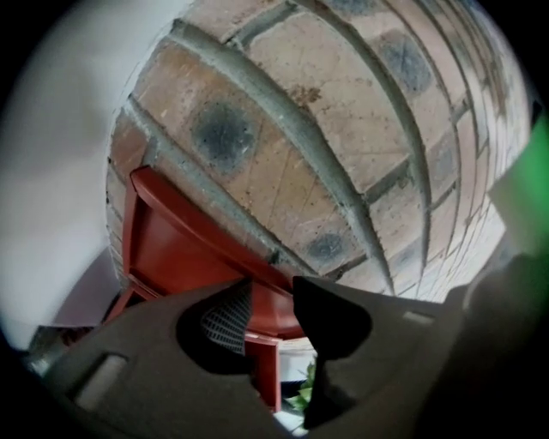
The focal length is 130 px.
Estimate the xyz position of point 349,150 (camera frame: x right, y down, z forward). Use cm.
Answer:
(4.3, -3.7, 6.2)

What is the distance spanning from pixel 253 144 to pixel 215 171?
0.03 meters

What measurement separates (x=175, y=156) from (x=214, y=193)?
0.116ft

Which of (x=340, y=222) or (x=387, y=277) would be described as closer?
(x=340, y=222)

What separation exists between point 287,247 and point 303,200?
42 mm

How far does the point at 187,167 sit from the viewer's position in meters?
0.07

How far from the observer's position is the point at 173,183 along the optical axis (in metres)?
0.08

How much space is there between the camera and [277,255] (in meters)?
0.11

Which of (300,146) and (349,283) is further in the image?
(349,283)

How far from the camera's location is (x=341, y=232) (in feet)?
0.30

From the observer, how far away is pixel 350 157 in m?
0.06

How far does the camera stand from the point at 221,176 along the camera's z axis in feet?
0.24

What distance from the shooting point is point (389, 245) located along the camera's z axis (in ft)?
0.32

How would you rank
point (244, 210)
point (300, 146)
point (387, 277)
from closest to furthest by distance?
point (300, 146) → point (244, 210) → point (387, 277)

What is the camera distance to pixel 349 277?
124mm

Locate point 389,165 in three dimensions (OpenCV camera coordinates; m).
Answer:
(0.074, -0.032, 0.064)

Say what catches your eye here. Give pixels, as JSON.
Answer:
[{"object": "green plant", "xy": [303, 397]}]

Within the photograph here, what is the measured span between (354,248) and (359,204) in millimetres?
43
